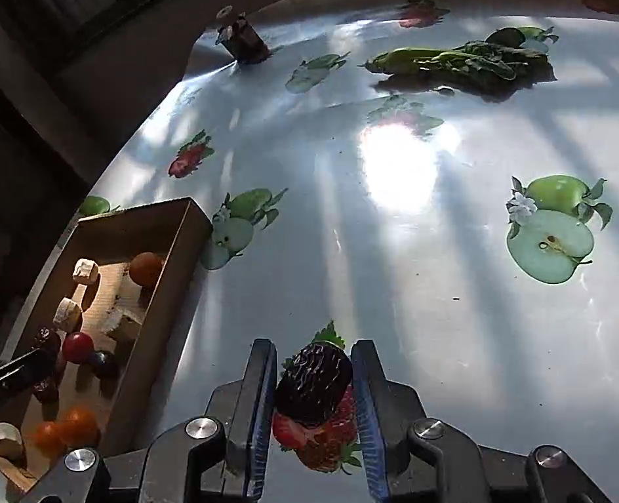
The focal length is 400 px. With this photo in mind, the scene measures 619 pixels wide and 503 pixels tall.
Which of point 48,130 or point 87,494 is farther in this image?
point 48,130

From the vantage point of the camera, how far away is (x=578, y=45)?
0.32 meters

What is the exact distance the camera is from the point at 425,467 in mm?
70

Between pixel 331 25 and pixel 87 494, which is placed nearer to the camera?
pixel 87 494

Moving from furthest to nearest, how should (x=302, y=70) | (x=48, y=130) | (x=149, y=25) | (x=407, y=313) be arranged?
1. (x=48, y=130)
2. (x=149, y=25)
3. (x=302, y=70)
4. (x=407, y=313)

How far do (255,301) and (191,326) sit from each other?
0.197ft

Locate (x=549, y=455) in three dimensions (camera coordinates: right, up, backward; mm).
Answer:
(47, -40, -62)

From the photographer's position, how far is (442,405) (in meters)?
0.20

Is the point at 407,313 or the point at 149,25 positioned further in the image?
the point at 149,25

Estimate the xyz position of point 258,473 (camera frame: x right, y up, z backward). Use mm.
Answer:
(-10, -44, -71)

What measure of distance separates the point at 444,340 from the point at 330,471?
0.325ft

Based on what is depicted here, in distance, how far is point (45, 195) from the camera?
1.75 meters

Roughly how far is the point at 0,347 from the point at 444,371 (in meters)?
1.84

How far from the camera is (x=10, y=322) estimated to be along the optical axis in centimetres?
140.4

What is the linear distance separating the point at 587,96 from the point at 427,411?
0.30m

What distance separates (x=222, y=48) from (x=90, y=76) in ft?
4.58

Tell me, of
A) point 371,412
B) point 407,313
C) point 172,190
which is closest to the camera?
point 371,412

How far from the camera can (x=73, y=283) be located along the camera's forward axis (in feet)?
1.38

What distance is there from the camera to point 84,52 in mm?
1491

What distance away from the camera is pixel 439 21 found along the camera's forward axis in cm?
44.5

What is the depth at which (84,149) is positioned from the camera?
1.77 meters

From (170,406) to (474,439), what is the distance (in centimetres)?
20.9

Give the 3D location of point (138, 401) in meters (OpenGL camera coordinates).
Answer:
(-0.130, -0.115, -0.273)
